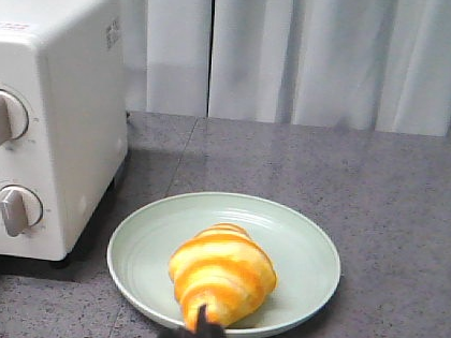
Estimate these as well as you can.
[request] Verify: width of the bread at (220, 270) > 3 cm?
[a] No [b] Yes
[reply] b
